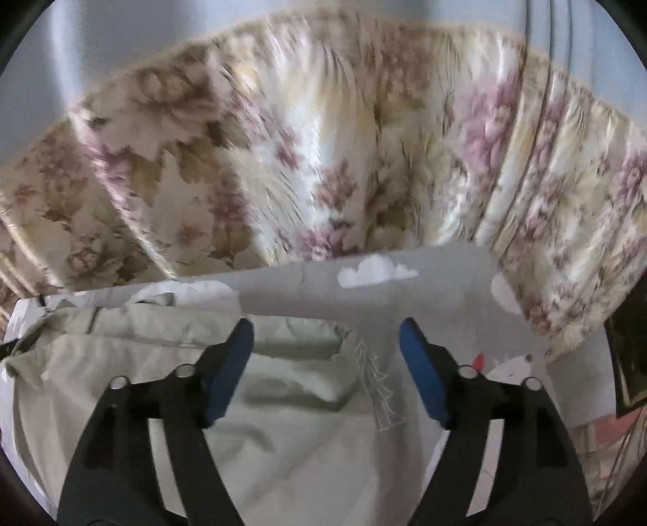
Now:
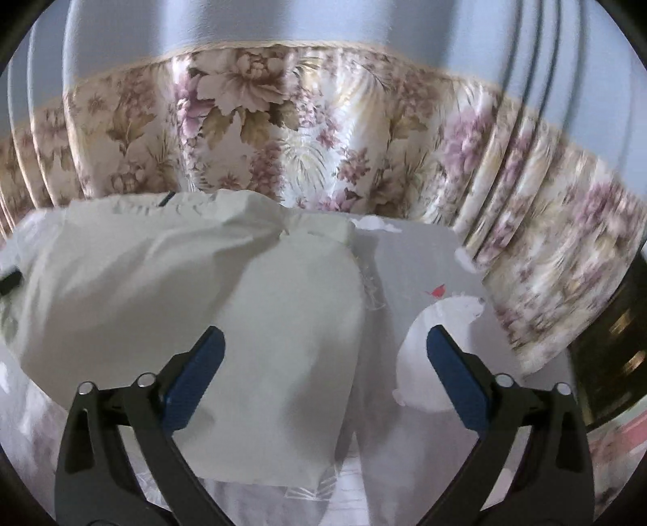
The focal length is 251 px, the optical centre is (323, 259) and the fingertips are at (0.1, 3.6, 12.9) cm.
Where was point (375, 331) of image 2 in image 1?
[394, 458]
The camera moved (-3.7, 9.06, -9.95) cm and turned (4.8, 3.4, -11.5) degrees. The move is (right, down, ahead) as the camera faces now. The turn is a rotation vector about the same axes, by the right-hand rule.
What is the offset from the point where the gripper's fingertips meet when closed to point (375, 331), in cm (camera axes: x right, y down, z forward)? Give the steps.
Same point in image 1: (394, 458)
Lens distortion: too large to triangulate
Depth by eye: about 22.4 cm
Right of the camera: about 4.9 cm
Down from the camera: about 6.8 cm
Offset = (right, down, depth) - fingertips = (4.9, 6.8, 22.4) - (0.1, 3.6, 12.9) = (4.8, 3.2, 9.5) cm
Is that point where the fingertips would close? no
